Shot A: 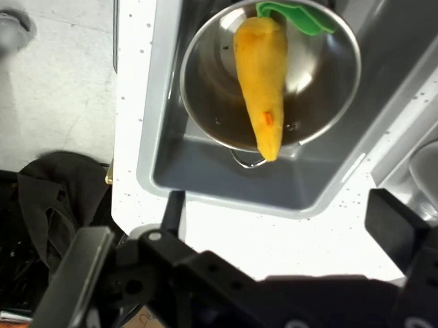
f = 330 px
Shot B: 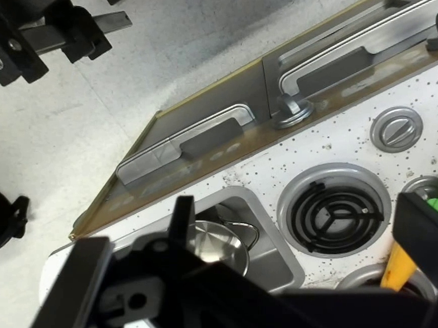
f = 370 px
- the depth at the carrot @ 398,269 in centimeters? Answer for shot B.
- The carrot @ 398,269 appears at a camera distance of 43.8 centimetres.
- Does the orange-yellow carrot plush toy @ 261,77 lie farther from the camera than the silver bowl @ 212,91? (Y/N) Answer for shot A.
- N.
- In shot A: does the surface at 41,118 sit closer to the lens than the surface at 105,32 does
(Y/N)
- N.
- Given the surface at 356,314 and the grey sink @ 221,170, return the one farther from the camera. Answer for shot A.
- Comparing the surface at 356,314 with the grey sink @ 221,170, the object at greater depth is the grey sink @ 221,170.
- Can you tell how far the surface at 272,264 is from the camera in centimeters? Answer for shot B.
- The distance from the camera to the surface at 272,264 comes out to 51.3 centimetres.
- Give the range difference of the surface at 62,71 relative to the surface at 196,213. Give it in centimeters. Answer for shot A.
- The surface at 62,71 is more remote from the camera than the surface at 196,213 by 51.4 centimetres.
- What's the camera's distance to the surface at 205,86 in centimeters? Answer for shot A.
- The range from the camera to the surface at 205,86 is 27.7 centimetres.
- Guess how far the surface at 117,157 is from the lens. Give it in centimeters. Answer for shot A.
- The depth of the surface at 117,157 is 29.8 centimetres.
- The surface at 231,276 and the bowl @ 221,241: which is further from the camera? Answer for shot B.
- Of the surface at 231,276 and the bowl @ 221,241, the camera is farther from the bowl @ 221,241.
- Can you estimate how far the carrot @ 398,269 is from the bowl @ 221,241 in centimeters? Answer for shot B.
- The 3D distance between the bowl @ 221,241 and the carrot @ 398,269 comes to 22.8 centimetres.
